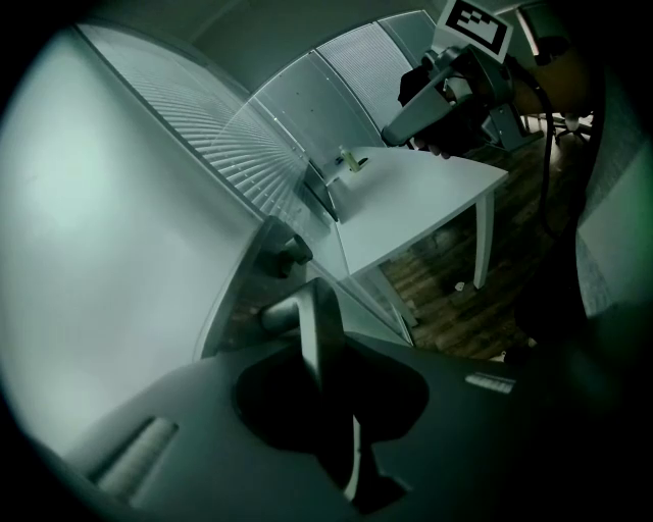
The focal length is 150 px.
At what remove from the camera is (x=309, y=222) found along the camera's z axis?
0.469 meters

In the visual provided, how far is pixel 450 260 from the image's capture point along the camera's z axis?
89.1 centimetres

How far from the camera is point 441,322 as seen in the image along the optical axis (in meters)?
0.736

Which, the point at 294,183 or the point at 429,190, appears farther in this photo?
the point at 294,183

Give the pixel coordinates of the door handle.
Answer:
[314, 321]

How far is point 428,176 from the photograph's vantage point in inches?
18.38

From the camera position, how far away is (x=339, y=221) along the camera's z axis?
2.220 ft

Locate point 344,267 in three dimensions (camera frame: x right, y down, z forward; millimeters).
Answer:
(54, 31, 460)

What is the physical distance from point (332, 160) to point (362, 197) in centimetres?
185.3

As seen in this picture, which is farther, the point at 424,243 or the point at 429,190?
the point at 424,243

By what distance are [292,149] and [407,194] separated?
3.345ft

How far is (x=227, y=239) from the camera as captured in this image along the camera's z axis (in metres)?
0.164

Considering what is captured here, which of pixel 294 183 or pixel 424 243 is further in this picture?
pixel 424 243

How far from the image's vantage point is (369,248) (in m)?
0.451

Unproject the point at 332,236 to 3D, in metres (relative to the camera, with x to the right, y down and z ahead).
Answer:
(0.021, -0.080, 0.563)

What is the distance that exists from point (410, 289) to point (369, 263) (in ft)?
2.521

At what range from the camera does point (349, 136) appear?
6.165 ft

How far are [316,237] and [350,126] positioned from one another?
230.4 centimetres
